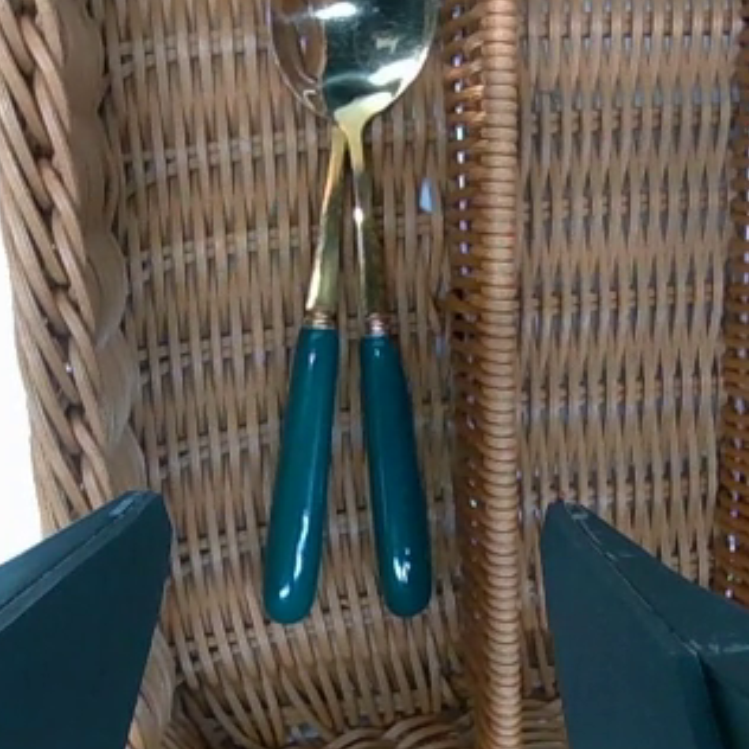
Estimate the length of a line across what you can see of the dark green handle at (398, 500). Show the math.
Actual span ≈ 8.0 cm
Edges: (382, 334), (410, 615)
Span in pixels = √((410 - 382)² + (615 - 334)²) = 282 px
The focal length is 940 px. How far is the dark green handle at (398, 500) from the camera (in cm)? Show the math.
Depth = focal length · actual span / span in pixels = 940 · 8.0 / 282 = 26.7 cm
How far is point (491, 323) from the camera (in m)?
0.208
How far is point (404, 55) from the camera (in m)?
0.227
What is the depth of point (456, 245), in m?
0.246
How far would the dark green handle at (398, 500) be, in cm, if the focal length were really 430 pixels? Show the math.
Depth = focal length · actual span / span in pixels = 430 · 8.0 / 282 = 12.2 cm
